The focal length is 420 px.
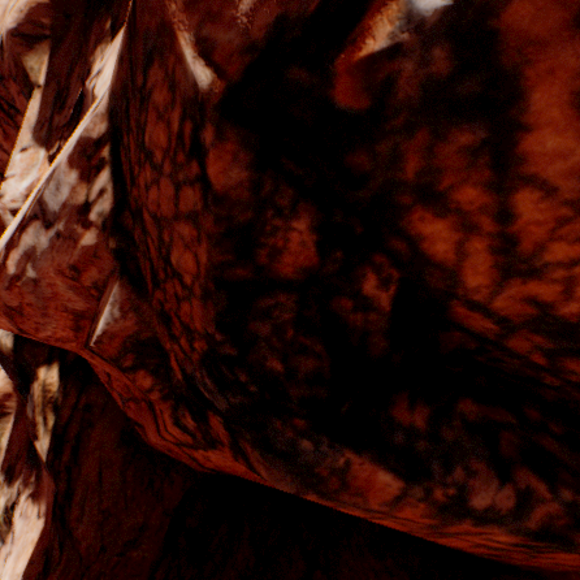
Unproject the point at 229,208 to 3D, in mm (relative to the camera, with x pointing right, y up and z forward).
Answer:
(-522, 682, 3590)

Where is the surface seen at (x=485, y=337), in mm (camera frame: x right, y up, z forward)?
(1887, -473, 4032)

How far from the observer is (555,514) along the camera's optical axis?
14.0 ft

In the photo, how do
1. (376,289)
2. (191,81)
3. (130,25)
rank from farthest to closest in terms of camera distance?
(130,25), (376,289), (191,81)

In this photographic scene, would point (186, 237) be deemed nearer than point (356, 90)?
No

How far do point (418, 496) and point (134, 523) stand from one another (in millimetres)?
8361

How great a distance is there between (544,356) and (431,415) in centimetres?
126

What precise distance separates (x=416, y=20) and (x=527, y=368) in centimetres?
336

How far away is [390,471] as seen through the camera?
4335mm

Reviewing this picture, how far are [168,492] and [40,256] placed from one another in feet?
20.5

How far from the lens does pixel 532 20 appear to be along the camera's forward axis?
2081mm

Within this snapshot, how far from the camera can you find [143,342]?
20.0 feet

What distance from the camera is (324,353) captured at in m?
4.15

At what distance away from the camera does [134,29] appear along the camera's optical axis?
167 inches

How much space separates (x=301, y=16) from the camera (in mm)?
2815

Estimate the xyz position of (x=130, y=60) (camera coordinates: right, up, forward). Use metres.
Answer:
(-1.71, 2.43, 4.54)

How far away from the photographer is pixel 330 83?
268 centimetres

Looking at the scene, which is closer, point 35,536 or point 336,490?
point 336,490

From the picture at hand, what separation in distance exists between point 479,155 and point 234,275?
2.24 meters

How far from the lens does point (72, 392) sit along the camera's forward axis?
13.3 metres

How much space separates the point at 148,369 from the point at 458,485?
4.40 meters

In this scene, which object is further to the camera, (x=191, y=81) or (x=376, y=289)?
(x=376, y=289)

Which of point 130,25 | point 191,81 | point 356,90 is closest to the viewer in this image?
point 356,90
